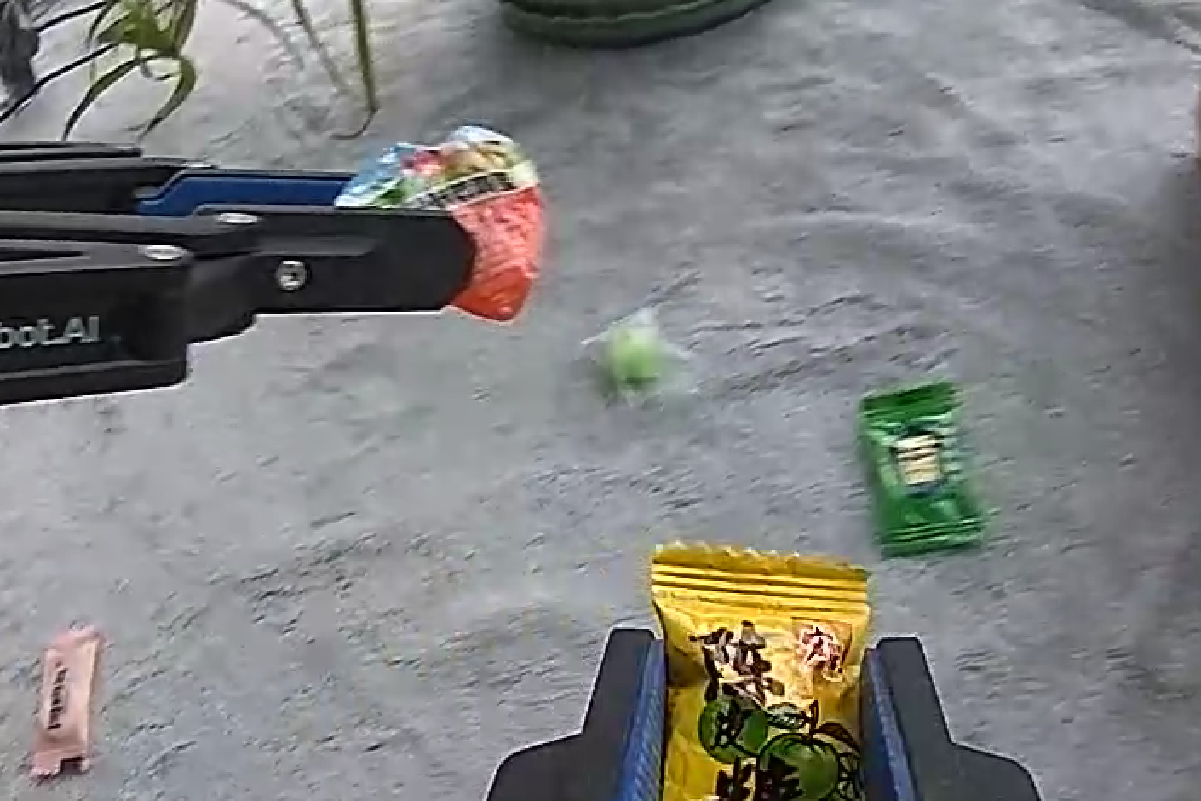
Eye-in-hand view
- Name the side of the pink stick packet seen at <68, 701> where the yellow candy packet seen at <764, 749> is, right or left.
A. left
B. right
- B
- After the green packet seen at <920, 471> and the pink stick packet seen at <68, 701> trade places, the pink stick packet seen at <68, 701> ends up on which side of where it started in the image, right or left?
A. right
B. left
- A
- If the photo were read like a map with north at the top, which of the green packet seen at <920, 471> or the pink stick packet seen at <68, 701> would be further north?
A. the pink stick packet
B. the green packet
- B
